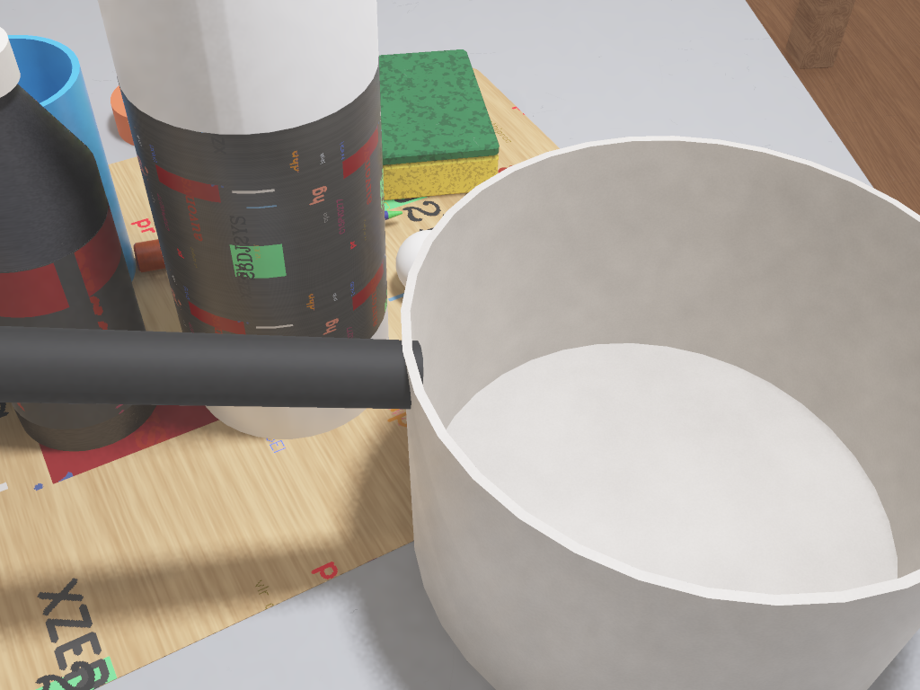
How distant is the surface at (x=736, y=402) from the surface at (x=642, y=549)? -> 3.6in
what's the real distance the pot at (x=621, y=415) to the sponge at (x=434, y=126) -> 7.7in
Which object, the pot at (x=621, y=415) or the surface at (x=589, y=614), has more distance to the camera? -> the pot at (x=621, y=415)
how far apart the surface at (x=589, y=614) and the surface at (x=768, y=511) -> 6.0in
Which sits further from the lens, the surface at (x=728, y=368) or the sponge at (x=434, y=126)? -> the sponge at (x=434, y=126)
